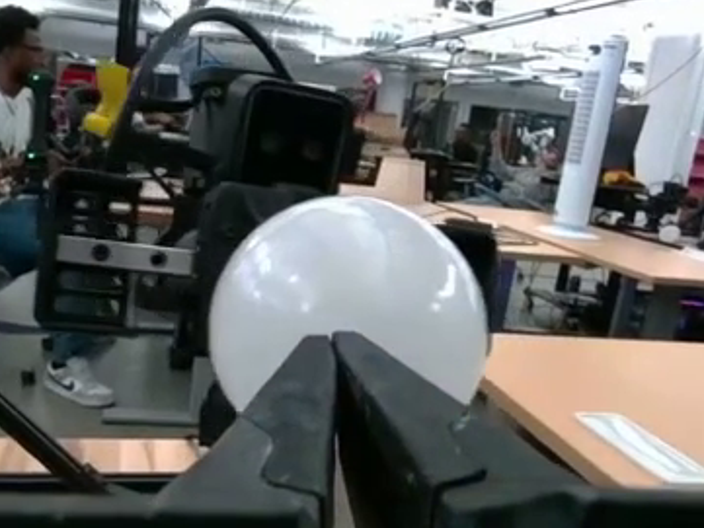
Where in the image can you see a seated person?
(2, 166)

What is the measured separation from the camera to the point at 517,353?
1.186m

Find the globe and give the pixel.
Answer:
(348, 324)

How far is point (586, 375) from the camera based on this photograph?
44.06 inches

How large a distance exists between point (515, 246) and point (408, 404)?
2.223m

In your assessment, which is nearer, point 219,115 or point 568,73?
point 219,115

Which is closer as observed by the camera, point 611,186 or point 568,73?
point 611,186

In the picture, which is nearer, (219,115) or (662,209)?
(219,115)

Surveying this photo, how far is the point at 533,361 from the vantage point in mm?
1161

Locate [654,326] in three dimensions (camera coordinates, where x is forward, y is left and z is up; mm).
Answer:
(2677, -1184, -247)

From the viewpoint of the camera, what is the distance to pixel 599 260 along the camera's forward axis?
2437mm

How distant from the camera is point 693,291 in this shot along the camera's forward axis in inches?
106.34

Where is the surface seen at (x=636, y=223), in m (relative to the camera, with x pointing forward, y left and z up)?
(3.566, -1.492, 0.219)

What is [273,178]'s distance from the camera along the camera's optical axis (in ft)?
0.797

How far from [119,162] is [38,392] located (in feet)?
7.557

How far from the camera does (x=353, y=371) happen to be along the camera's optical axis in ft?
0.292

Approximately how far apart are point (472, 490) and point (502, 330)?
3.663 m

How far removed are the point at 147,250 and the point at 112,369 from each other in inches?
97.63

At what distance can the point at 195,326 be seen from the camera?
21.8cm
